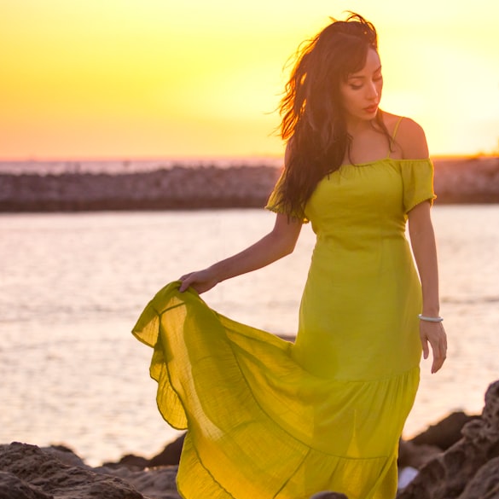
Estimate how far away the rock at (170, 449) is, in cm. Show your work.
Endpoints: (148, 467), (186, 433)
Real size ≈ 33.9 cm
Size in the image = sqrt((186 - 148)^2 + (467 - 433)^2) = 51 px
Focal length ≈ 1120 px
Depth = focal length * real size / size in the image = 1120 * 33.9 / 51 = 744.5 cm
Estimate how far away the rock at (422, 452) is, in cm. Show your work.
Endpoints: (398, 452), (442, 452)
Real size ≈ 29.8 cm
Size in the image = 442 - 398 = 44 px
Depth = focal length * real size / size in the image = 1120 * 29.8 / 44 = 758.5 cm
